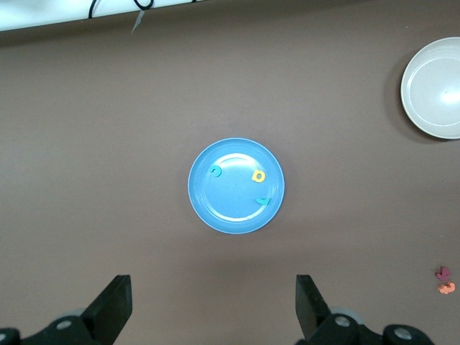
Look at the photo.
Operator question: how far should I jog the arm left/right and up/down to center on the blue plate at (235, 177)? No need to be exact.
Right: 0.02 m / up: 0.02 m
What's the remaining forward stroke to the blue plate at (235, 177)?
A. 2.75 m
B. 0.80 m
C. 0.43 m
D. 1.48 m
C
